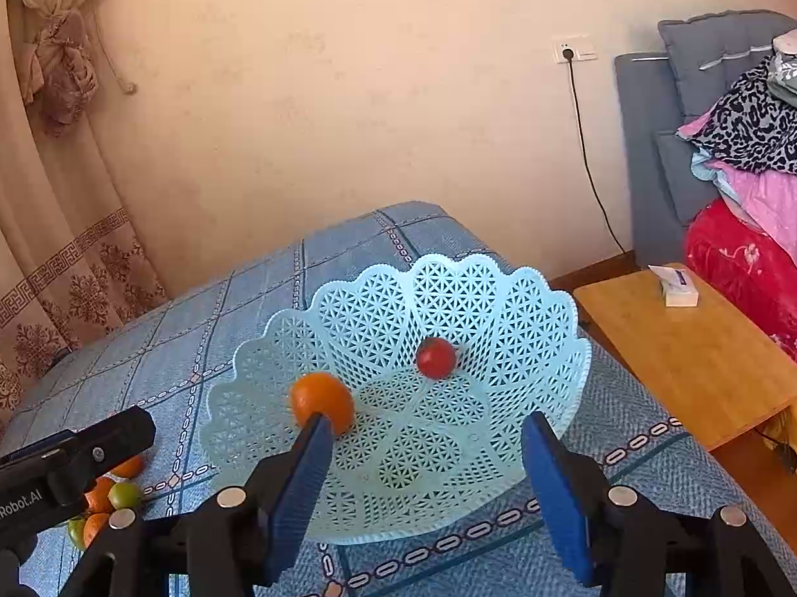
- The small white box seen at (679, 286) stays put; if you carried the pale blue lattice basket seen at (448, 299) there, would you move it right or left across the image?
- right
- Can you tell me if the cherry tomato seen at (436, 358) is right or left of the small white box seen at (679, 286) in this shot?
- left
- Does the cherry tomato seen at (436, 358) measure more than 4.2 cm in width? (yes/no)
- no
